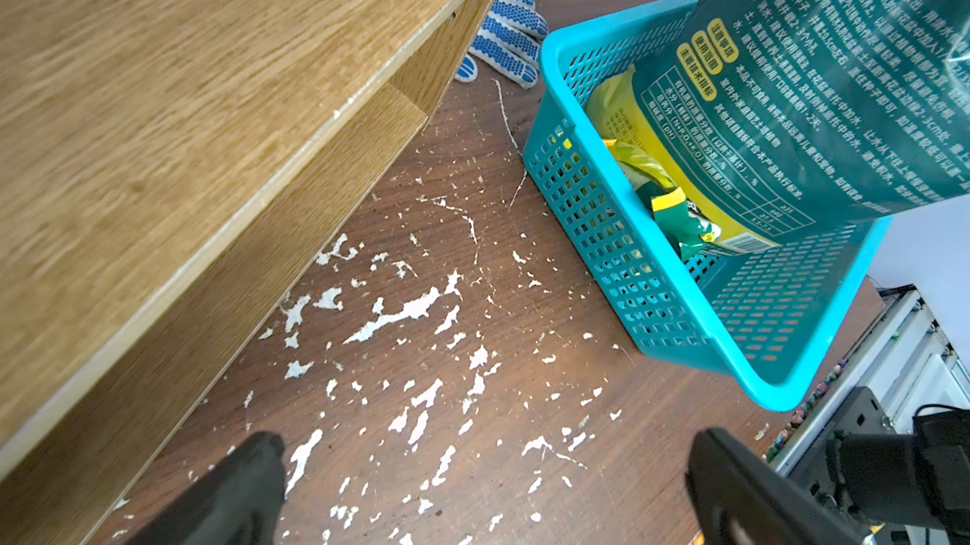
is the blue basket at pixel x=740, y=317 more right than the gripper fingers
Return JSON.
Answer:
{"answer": true}
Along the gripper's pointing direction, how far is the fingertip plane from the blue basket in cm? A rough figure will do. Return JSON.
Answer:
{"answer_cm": 21}
